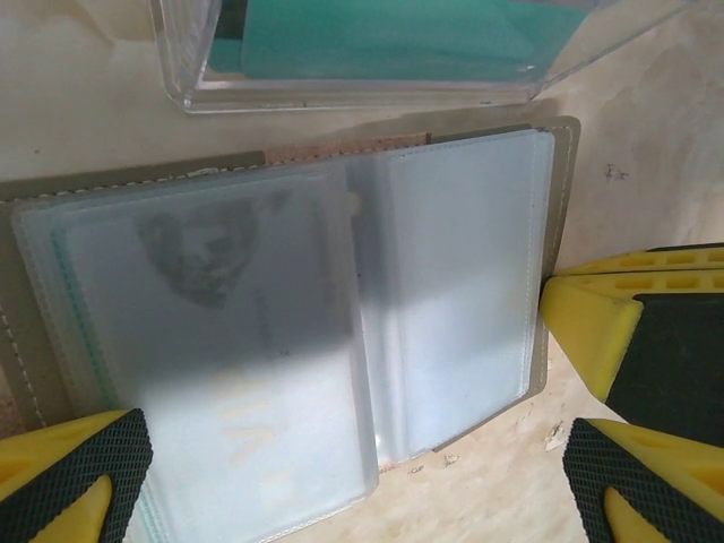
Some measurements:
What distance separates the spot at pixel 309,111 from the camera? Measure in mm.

104 millimetres

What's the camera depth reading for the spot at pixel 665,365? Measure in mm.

120 millimetres

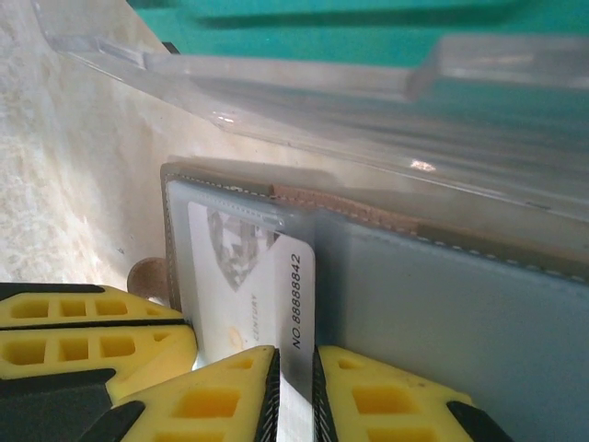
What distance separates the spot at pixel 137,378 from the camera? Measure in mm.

106 millimetres

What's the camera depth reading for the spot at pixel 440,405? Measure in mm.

62 millimetres

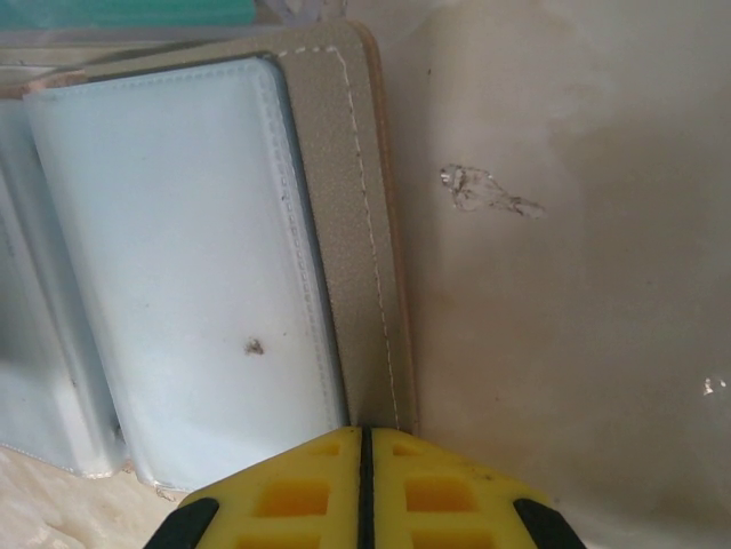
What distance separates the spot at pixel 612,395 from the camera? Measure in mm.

74 millimetres

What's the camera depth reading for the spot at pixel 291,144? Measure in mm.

71 millimetres

